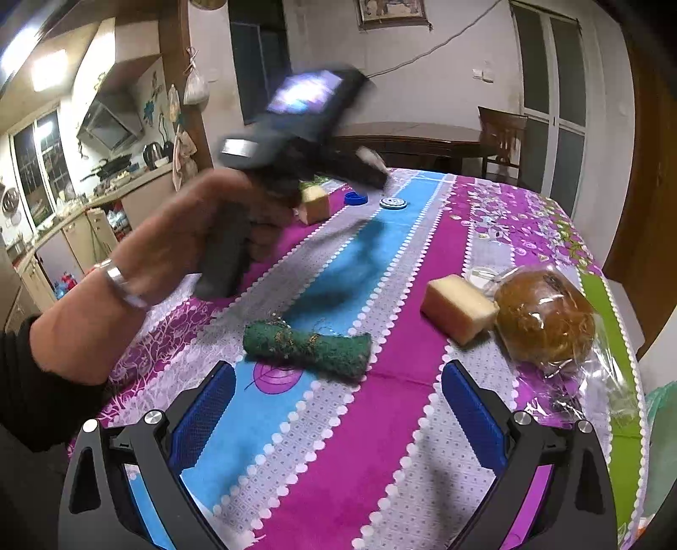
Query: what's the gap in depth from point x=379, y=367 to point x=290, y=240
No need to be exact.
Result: 0.15 meters
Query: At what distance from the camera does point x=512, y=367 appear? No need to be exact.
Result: 0.14 meters
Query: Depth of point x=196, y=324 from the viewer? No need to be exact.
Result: 0.21 meters
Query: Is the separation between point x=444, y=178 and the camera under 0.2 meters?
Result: no
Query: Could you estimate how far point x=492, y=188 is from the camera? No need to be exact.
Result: 0.44 meters
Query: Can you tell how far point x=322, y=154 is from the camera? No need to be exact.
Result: 0.15 meters
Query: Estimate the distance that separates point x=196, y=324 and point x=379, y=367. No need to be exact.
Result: 0.16 meters
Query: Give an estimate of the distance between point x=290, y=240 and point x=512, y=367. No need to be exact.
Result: 0.27 meters
